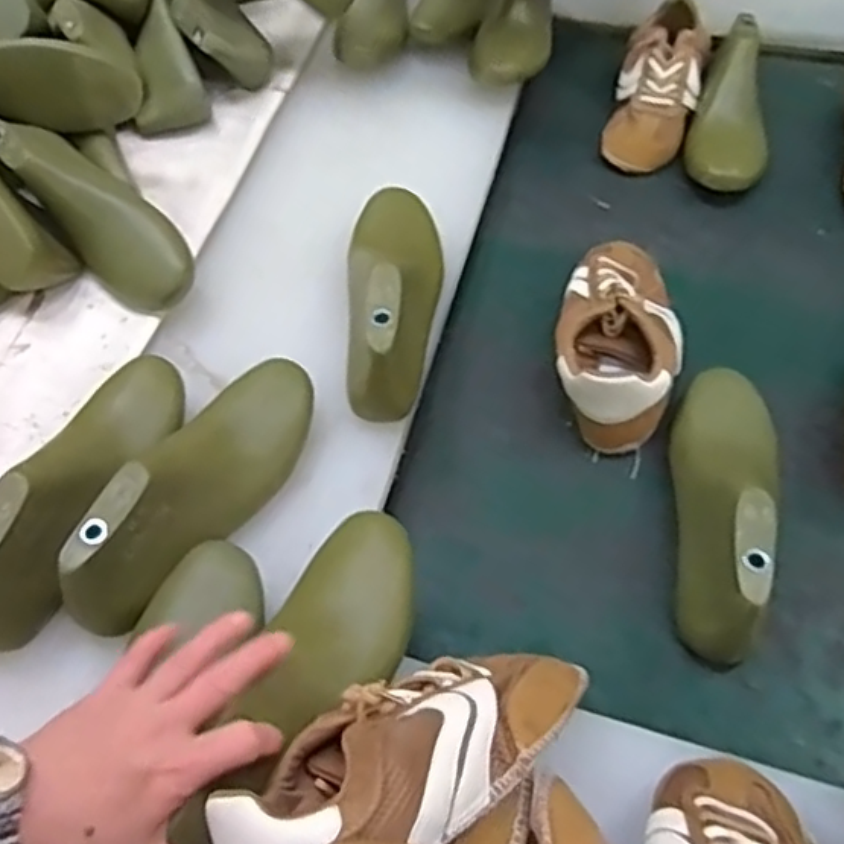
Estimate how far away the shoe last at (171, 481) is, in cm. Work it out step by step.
Edges: (63, 607), (307, 376)
Real span ≈ 22.7 cm
Apparent span = √((307 − 63)² + (607 − 376)²) = 336 px
Focal length ≈ 850 px
Distance = focal length × real span / apparent span = 850 × 22.7 / 336 = 57.4 cm
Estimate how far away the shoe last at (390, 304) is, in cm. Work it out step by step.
Edges: (394, 187), (394, 421)
Real span ≈ 18.7 cm
Apparent span = 421 − 187 = 234 px
Distance = focal length × real span / apparent span = 850 × 18.7 / 234 = 67.9 cm
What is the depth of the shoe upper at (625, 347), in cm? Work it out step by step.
Edges: (584, 255), (652, 435)
Real span ≈ 16.2 cm
Apparent span = √((652 − 584)² + (435 − 255)²) = 192 px
Distance = focal length × real span / apparent span = 850 × 16.2 / 192 = 71.7 cm
